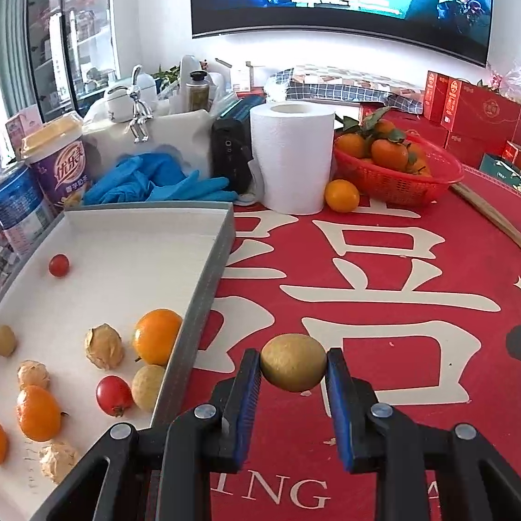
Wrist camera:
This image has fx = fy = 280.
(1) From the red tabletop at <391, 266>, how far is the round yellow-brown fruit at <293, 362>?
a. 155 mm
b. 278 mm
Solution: a. 155 mm
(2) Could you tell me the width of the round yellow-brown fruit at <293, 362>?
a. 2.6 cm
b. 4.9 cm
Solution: a. 2.6 cm
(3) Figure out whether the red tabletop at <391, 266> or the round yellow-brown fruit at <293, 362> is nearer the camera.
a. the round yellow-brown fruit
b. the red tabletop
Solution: a. the round yellow-brown fruit
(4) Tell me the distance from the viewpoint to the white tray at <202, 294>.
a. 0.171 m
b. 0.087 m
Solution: a. 0.171 m
